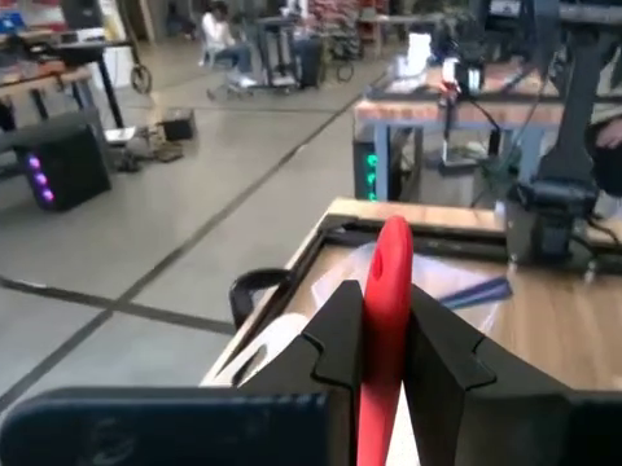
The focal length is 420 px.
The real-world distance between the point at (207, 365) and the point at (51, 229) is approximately 6.4ft.
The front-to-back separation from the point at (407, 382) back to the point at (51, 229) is 9.5ft.
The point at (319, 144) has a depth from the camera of 13.2ft.
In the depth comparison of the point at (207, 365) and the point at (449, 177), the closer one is the point at (207, 365).
